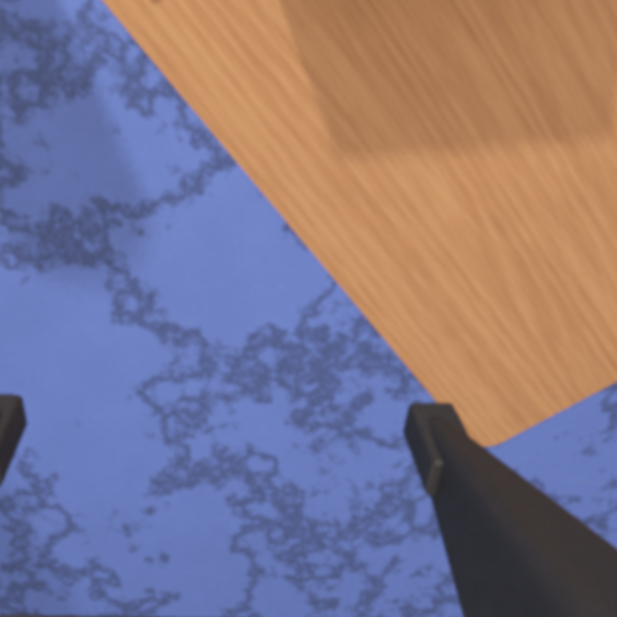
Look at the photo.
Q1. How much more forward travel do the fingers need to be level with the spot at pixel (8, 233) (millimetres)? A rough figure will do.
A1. 221mm

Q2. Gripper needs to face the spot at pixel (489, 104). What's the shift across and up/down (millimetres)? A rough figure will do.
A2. 128mm right and 16mm up

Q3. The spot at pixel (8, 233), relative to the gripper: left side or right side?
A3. left

